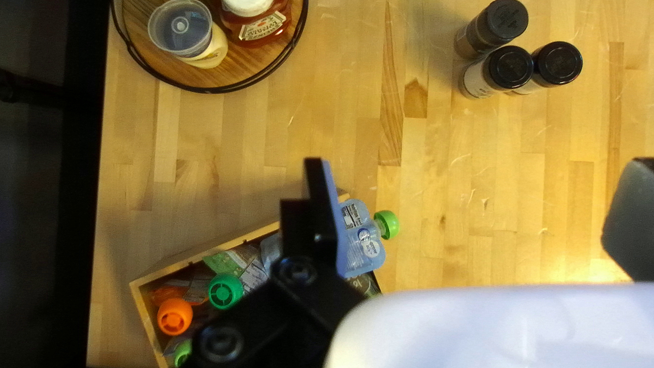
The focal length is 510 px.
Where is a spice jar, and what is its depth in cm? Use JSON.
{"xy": [500, 71], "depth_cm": 51.7}
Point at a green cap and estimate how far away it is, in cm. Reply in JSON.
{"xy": [225, 287], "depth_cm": 49.0}
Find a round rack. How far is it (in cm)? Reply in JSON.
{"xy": [248, 64], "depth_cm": 62.4}
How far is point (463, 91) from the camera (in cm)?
62.1
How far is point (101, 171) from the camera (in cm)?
66.3
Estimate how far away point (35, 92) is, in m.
0.776
